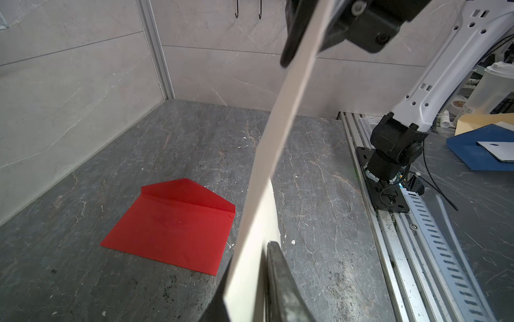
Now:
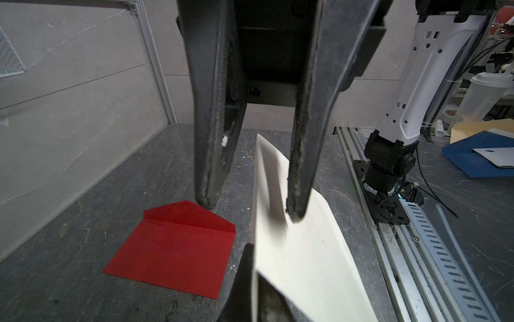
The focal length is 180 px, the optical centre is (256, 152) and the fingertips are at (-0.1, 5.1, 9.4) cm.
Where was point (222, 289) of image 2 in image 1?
[220, 266]
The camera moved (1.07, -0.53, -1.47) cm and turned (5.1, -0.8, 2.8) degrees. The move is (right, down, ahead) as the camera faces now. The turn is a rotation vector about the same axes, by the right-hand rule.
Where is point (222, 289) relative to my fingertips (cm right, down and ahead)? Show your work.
In image 1: (220, 266)
Lens distortion: small
With the camera's turn undone = (220, 266) rotated by (-5.1, 0.8, -2.8) degrees = (227, 291)
Shift in x = 227 - 222 = 5 px, too small to triangulate
Depth by eye ≈ 29.9 cm
Right of the camera ≈ -5.7 cm
Down from the camera ≈ 21.3 cm
From the fingertips = (right, down, depth) - fingertips = (-5.7, 21.3, 29.9) - (-0.1, 5.1, 9.4) = (-5.6, 16.2, 20.5) cm
Between the fingers? no
